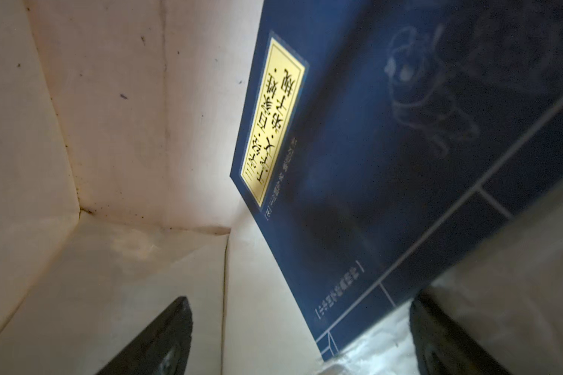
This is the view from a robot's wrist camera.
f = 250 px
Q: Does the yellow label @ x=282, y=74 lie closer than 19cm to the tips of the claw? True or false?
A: true
